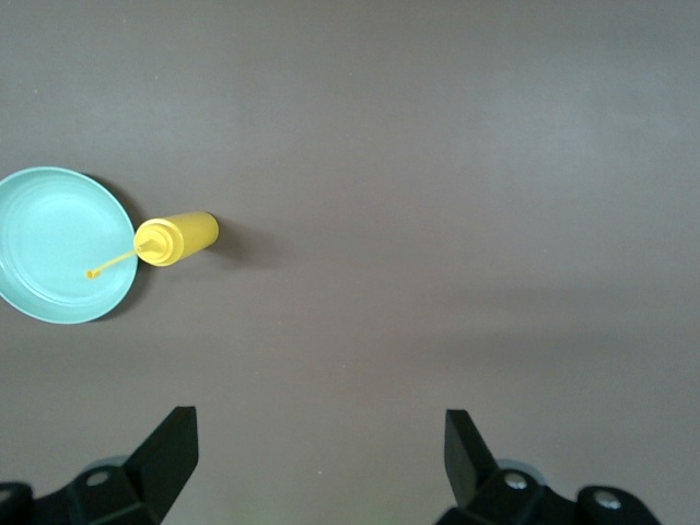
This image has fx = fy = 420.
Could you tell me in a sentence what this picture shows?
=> A light turquoise plate and a yellow squeeze bottle sit on a plain grey surface, with two black gripper fingers reaching in from the bottom edge.
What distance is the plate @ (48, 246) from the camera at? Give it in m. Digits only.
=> 0.546
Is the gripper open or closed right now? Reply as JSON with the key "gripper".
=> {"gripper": "open"}
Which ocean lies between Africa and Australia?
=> The Indian Ocean
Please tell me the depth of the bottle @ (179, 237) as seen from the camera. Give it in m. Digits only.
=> 0.424
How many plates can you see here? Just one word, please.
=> One
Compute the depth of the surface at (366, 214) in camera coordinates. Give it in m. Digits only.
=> 0.552
